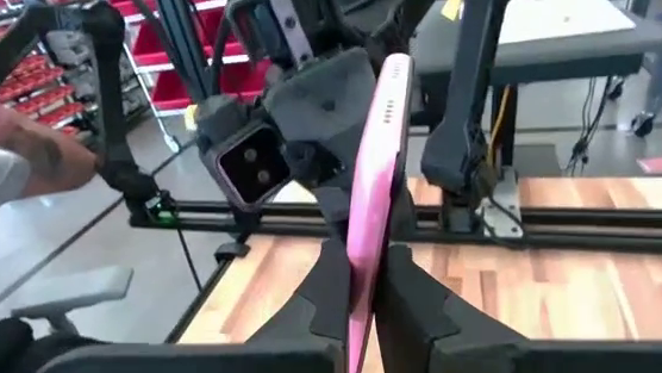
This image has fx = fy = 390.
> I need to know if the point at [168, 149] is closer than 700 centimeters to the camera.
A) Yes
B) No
A
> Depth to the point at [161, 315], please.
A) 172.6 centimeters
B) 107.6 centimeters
A
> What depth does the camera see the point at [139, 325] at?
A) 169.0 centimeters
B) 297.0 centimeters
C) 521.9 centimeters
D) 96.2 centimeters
A
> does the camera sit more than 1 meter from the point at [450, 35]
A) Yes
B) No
B
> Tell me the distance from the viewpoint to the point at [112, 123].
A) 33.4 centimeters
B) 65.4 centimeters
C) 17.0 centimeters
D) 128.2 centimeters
B
